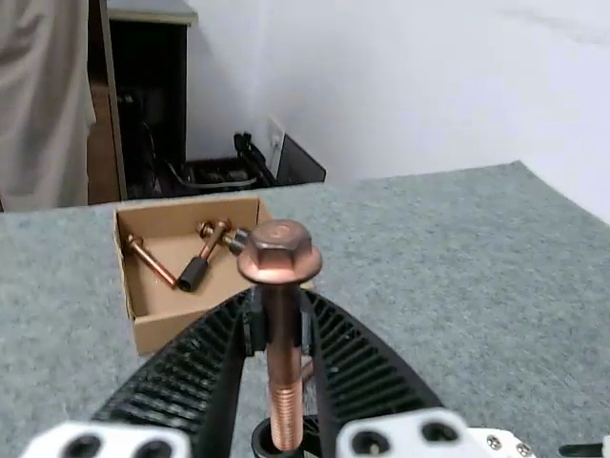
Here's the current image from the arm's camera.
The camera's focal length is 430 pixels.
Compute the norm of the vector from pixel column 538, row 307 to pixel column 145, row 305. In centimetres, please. Approx. 39.9 centimetres.
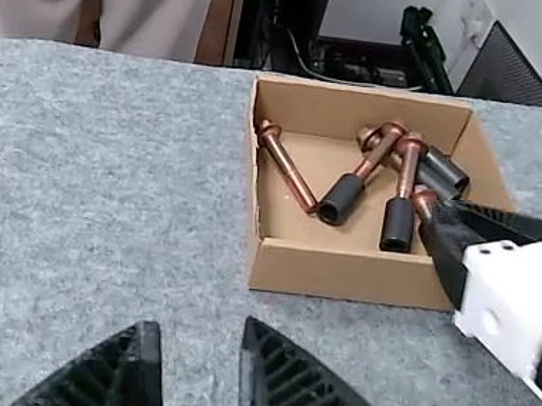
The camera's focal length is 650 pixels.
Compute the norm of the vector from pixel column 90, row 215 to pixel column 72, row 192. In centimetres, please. Approx. 2.3 centimetres.
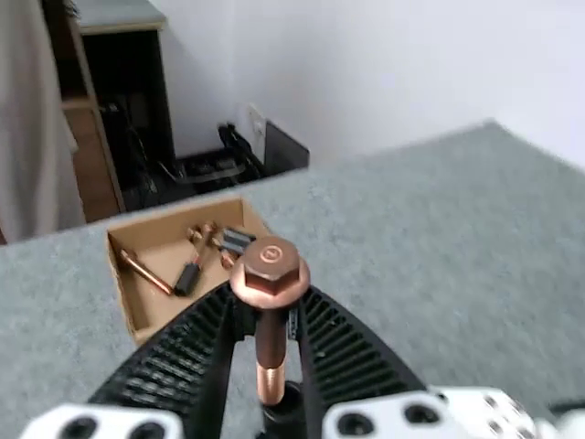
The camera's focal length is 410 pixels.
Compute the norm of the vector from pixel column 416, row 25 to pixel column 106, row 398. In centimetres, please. Approx. 96.7 centimetres.
